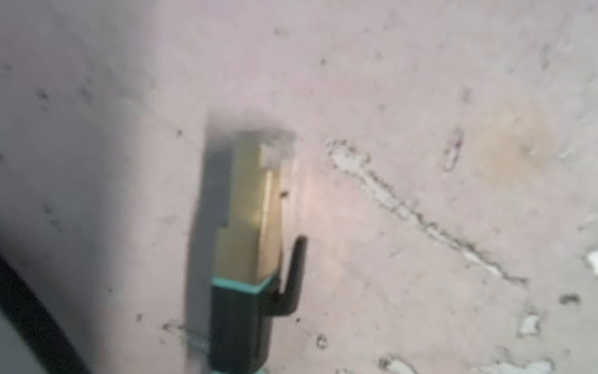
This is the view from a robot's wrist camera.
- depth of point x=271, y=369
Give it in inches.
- roughly 3.4 inches
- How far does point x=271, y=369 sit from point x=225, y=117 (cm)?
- roughly 4.6 centimeters
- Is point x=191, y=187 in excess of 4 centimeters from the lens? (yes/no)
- yes
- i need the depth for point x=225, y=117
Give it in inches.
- roughly 3.0 inches
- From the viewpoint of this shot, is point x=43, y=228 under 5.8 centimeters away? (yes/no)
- no
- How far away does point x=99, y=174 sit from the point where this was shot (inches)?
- roughly 3.2 inches
